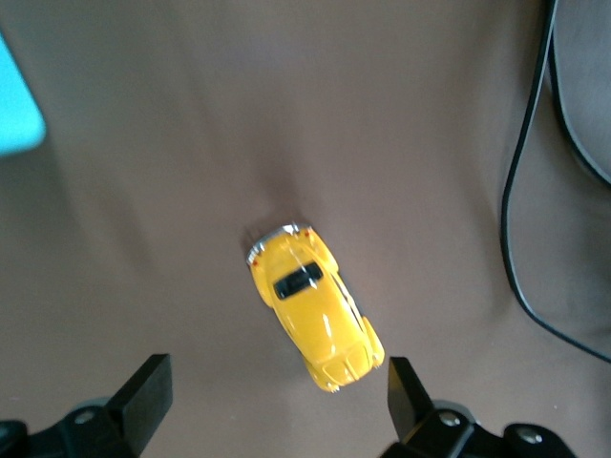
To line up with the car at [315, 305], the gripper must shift right.
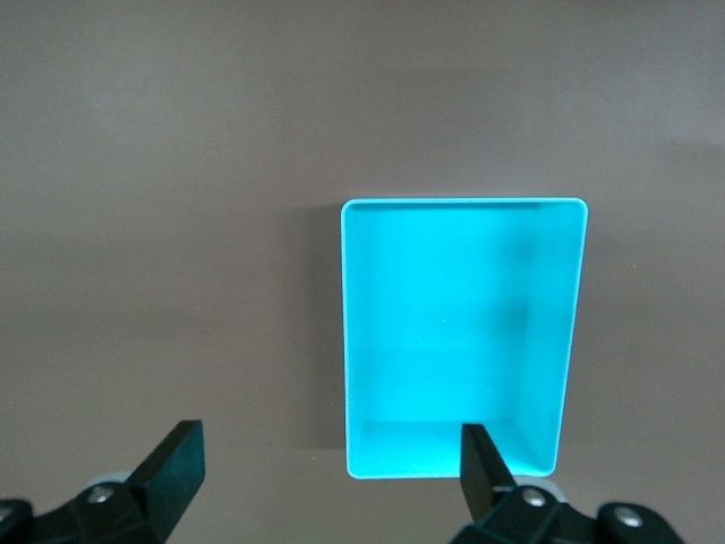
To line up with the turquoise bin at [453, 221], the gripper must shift right.
